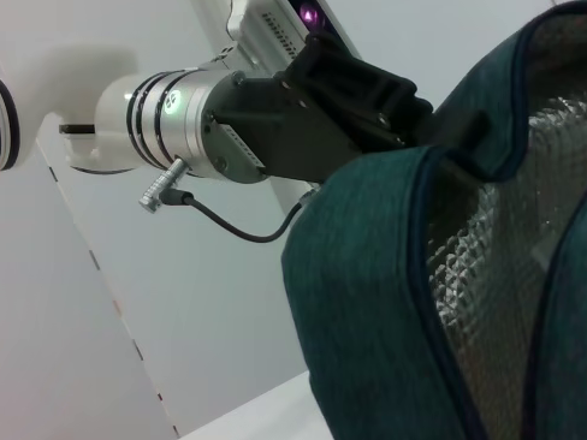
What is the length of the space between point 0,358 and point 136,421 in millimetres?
221

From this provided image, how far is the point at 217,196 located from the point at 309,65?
911mm

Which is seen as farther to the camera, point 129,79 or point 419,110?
point 129,79

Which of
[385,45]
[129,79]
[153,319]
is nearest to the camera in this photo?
[129,79]

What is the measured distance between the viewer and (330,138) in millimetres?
305

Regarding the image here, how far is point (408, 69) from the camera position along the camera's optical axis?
0.81 m

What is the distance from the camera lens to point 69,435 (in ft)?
3.62

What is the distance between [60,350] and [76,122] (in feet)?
2.33

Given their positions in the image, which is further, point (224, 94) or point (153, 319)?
point (153, 319)

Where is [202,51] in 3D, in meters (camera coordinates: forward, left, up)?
(1.211, 0.148, 0.276)

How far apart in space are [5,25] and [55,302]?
1.440 ft

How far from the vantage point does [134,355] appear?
113.0 cm

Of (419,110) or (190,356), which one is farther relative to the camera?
(190,356)

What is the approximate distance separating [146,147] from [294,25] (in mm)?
109

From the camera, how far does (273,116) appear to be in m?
0.32

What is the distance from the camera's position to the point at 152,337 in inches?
44.73

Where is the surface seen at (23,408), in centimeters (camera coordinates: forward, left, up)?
(109.5, 40.1, -28.1)

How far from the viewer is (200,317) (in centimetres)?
115.2

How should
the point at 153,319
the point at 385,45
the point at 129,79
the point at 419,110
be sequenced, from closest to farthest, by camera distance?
the point at 419,110 → the point at 129,79 → the point at 385,45 → the point at 153,319

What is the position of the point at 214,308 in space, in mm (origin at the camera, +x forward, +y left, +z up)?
(1158, 125, -141)

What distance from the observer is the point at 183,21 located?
120.9 cm

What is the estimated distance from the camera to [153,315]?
44.85 inches

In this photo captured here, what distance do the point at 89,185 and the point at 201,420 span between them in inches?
15.90
